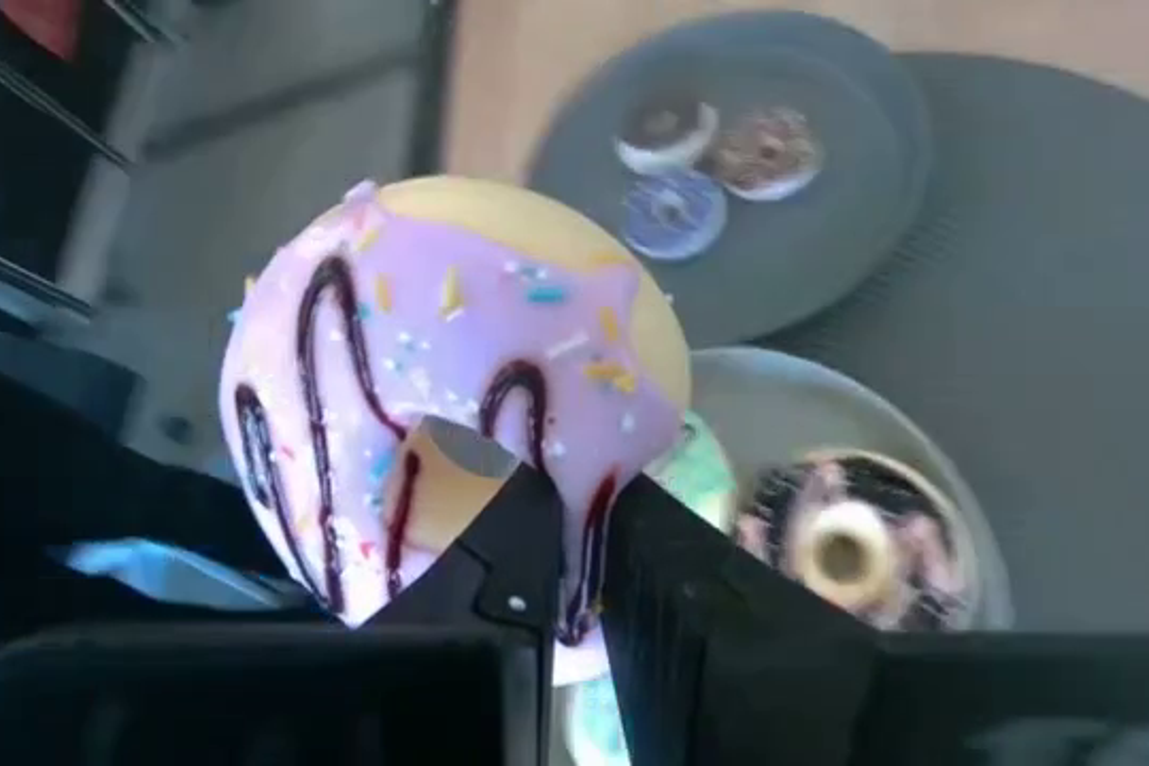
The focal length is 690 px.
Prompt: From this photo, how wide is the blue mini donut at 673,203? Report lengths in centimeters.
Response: about 5.3 cm

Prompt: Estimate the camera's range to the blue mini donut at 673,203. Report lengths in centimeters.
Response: about 34.7 cm

